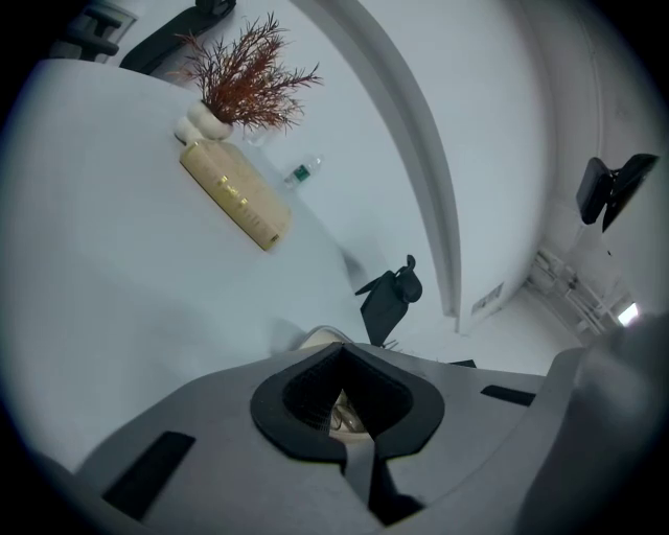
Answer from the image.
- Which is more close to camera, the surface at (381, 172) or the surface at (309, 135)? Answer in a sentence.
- Looking at the surface at (381, 172) and the surface at (309, 135), what sits nearer the lens is the surface at (309, 135).
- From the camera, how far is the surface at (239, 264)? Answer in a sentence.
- The camera sees the surface at (239, 264) at a depth of 0.198 meters.
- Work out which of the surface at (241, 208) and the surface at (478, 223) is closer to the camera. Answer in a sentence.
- In the depth comparison of the surface at (241, 208) and the surface at (478, 223), the closer one is the surface at (241, 208).
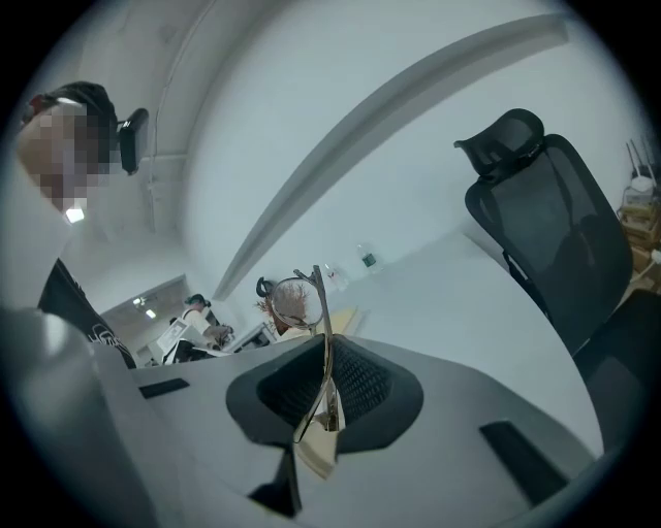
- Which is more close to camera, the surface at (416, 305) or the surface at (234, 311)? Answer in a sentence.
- Looking at the surface at (416, 305) and the surface at (234, 311), what sits nearer the lens is the surface at (416, 305).
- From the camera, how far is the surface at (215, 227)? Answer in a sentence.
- The camera sees the surface at (215, 227) at a depth of 1.351 meters.
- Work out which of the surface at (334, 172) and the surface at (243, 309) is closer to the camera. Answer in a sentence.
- In the depth comparison of the surface at (334, 172) and the surface at (243, 309), the closer one is the surface at (334, 172).
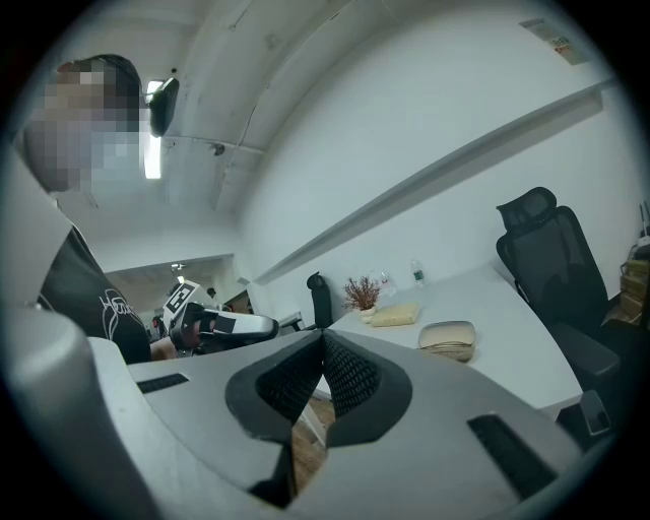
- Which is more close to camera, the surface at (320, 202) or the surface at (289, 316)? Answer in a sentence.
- Looking at the surface at (320, 202) and the surface at (289, 316), what sits nearer the lens is the surface at (320, 202).
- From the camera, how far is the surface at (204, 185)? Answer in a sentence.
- The camera sees the surface at (204, 185) at a depth of 2.141 meters.
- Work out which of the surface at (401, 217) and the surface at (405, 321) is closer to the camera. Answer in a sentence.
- In the depth comparison of the surface at (401, 217) and the surface at (405, 321), the closer one is the surface at (405, 321).
